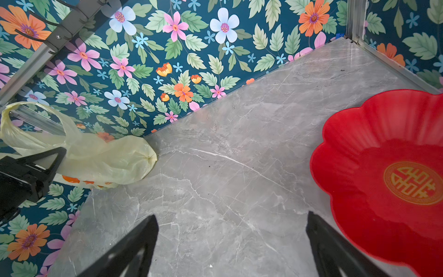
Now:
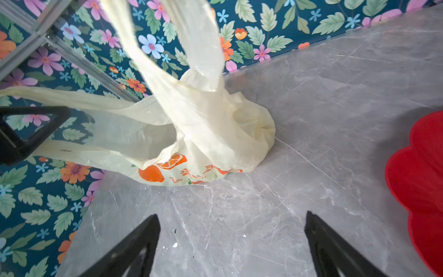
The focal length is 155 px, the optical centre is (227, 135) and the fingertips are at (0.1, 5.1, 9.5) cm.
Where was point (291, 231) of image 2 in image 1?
[252, 247]
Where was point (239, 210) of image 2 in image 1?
[204, 240]
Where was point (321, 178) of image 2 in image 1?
[272, 187]
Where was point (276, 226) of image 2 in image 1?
[239, 246]
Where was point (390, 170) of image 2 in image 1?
[312, 164]
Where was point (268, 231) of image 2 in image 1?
[232, 253]
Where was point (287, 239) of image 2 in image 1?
[250, 256]
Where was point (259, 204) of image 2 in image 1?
[223, 227]
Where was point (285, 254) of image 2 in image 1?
[249, 274]
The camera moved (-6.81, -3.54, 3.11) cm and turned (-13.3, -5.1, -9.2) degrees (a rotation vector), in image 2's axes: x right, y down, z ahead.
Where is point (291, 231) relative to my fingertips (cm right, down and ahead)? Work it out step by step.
Same point in image 1: (252, 247)
Lens distortion: small
Without the rotation = (252, 247) rotated by (13.3, 5.1, 9.2) degrees = (249, 204)
Disparity in x = 249 − 291 = -42 px
Pixels from centre = 249 − 227 = 22 px
Depth = (focal length × move right − pixels from centre × move ahead) / disparity = (155 × (-6.81) − 22 × 3.11) / (-42) = (-1055.55 − 68.42) / (-42) = -1123.97 / (-42) = 26.8 cm
Right of the camera ≈ 11.0 cm
Down from the camera ≈ 15.5 cm
From the fingertips = (right, down, depth) − fingertips = (11.0, 15.5, 26.8) − (0.1, 5.1, 9.5) = (10.9, 10.4, 17.3) cm
If I closed now, would that point be between the fingertips? no
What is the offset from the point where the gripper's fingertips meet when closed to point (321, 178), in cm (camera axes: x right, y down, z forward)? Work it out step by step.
Same point in image 1: (272, 187)
Lens distortion: small
Without the rotation = (272, 187) rotated by (13.3, 5.1, 9.2) degrees = (279, 158)
Disparity in x = 279 − 321 = -42 px
Pixels from centre = 279 − 227 = 52 px
Depth = (focal length × move right − pixels from centre × move ahead) / disparity = (155 × (-6.81) − 52 × 3.11) / (-42) = (-1055.55 − 161.72) / (-42) = -1217.27 / (-42) = 29.0 cm
Right of the camera ≈ 17.4 cm
Down from the camera ≈ 7.6 cm
From the fingertips = (right, down, depth) − fingertips = (17.4, 7.6, 29.0) − (0.1, 5.1, 9.5) = (17.3, 2.5, 19.5) cm
If I closed now, would that point be between the fingertips? no
